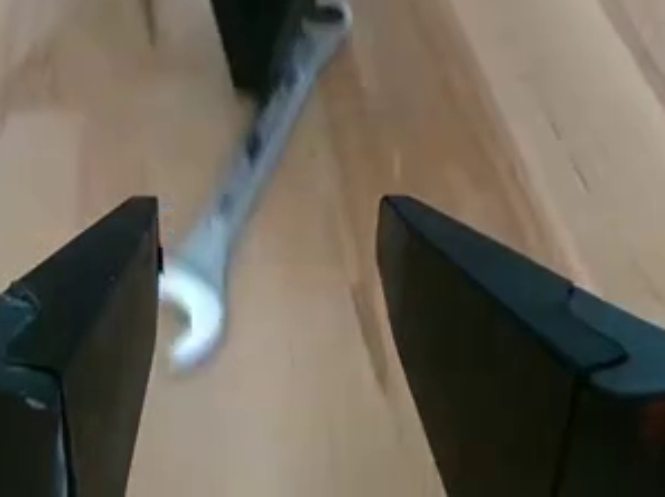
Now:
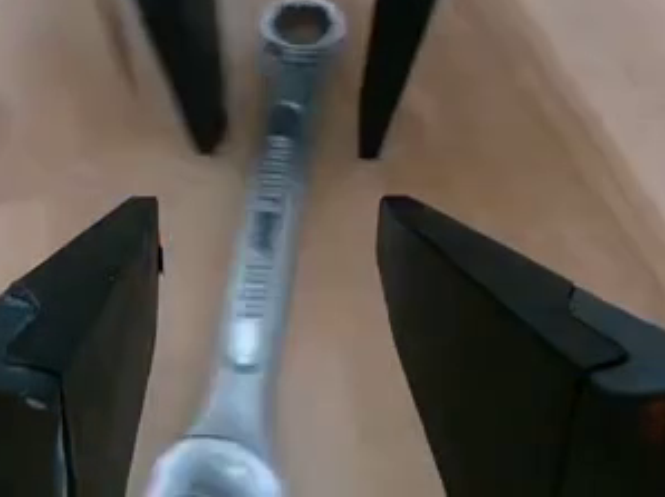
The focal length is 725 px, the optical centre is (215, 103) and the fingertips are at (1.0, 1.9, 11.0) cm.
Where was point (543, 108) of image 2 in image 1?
[458, 91]
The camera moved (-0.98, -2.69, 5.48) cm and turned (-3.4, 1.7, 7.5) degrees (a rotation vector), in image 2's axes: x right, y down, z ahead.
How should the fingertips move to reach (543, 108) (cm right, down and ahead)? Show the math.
In image 1: (458, 91)
Lens distortion: small
Corrected for the turn = (458, 91) rotated by (3.4, -1.7, -7.5) degrees = (429, 18)
Shift in x = 429 - 543 = -114 px
Pixels from centre = 429 - 215 = 214 px
Depth = (focal length * move right - pixels from centre * move ahead) / shift = (725 * (-0.98) - 214 * 5.48) / (-114) = (-710.5 - 1172.72) / (-114) = -1883.22 / (-114) = 16.5 cm
Right of the camera = (x - centre x) * depth / focal length = (543 - 215) * 16.5 / 725 = 7.5 cm
Down from the camera = (y - centre y) * depth / focal length = (108 - 103) * 16.5 / 725 = 0.1 cm
From the fingertips = (right, down, depth) - fingertips = (7.5, 0.1, 16.5) - (1.0, 1.9, 11.0) = (6.5, -1.8, 5.5) cm
Between the fingers? no
